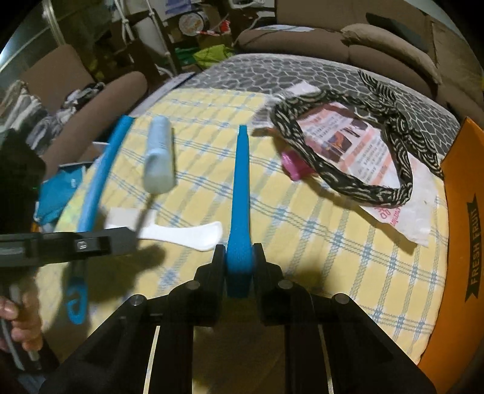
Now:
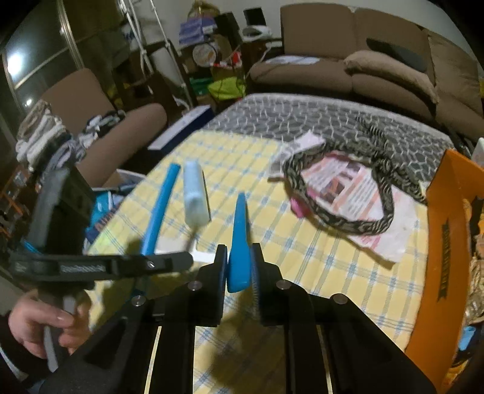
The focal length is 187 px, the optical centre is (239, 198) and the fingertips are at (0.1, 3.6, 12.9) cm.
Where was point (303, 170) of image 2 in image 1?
[298, 119]
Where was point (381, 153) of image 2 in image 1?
[393, 110]
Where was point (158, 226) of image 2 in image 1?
[99, 193]
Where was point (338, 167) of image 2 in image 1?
[341, 122]
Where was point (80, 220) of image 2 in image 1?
[23, 191]
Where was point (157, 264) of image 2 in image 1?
[90, 244]
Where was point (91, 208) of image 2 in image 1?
[41, 179]
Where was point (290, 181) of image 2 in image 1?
[281, 129]
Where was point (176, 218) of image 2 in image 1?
[136, 185]
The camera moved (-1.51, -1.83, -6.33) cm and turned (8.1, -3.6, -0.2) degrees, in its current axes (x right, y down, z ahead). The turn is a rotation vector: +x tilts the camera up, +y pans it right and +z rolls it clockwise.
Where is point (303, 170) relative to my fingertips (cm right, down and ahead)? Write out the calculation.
In image 1: (298, 119)
Lens distortion: too large to triangulate
Depth: about 24.4 cm
Right of the camera: about 8.7 cm
Down from the camera: about -3.9 cm
Offset = (right, down, depth) - fingertips = (8.7, -3.9, 24.4) - (0.1, 3.6, 12.9) = (8.6, -7.5, 11.5) cm
Between the fingers? no
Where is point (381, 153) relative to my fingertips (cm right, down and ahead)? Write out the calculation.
In image 1: (393, 110)
Lens distortion: too large to triangulate
Depth: about 22.1 cm
Right of the camera: about 21.9 cm
Down from the camera: about -7.0 cm
Offset = (right, down, depth) - fingertips = (21.9, -7.0, 22.1) - (0.1, 3.6, 12.9) = (21.8, -10.6, 9.2) cm
Between the fingers? no
